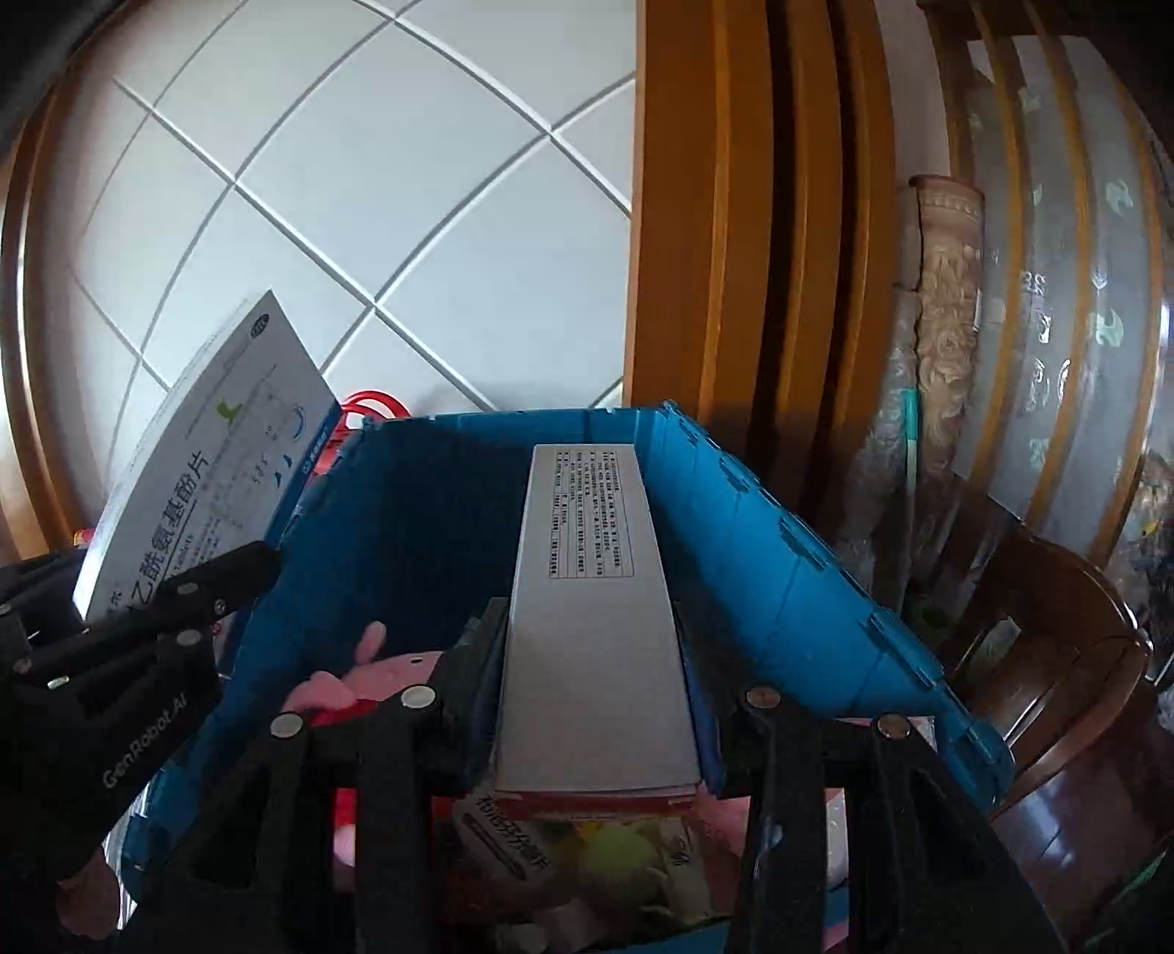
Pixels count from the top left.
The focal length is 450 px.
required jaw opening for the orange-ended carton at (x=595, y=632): 0.04 meters
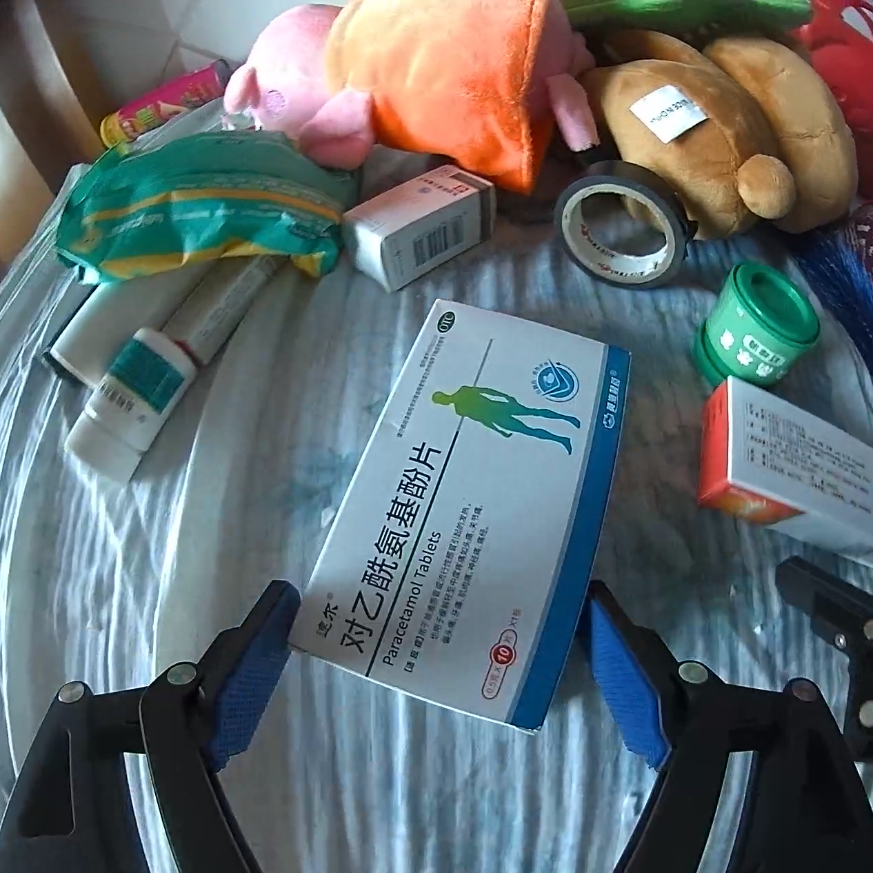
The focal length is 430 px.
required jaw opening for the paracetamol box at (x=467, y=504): 0.07 meters
